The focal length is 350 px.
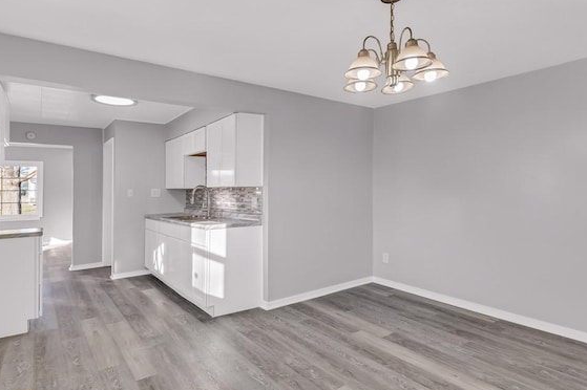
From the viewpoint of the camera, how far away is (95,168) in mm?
5833

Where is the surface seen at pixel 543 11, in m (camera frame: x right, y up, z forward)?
(1.59, 1.18, 2.22)

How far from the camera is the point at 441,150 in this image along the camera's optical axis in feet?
13.3

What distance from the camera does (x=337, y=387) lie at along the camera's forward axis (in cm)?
231

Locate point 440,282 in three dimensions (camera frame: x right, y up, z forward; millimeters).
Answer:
(1725, -1028, 4084)

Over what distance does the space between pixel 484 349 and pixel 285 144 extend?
8.94 feet

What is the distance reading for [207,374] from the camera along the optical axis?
8.05ft

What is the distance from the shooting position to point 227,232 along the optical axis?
3632mm

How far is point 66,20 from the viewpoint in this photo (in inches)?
89.9

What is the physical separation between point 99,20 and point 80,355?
8.18ft

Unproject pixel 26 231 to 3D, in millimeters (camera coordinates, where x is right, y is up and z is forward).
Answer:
(-2525, -343, 3249)

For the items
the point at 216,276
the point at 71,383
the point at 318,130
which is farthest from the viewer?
the point at 318,130

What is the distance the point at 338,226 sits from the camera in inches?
176

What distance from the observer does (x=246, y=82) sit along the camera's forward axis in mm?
3638

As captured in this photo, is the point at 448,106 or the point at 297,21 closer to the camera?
the point at 297,21

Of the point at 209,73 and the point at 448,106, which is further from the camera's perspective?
the point at 448,106

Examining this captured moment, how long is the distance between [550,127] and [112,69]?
3924mm

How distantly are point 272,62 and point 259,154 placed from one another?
1120 millimetres

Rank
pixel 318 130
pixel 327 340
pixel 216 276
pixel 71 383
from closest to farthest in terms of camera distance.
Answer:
pixel 71 383 → pixel 327 340 → pixel 216 276 → pixel 318 130

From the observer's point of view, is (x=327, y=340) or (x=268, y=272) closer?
(x=327, y=340)

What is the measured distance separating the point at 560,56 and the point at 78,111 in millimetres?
5515

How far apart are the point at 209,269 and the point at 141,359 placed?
111cm

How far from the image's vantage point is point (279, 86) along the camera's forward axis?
3.80 meters
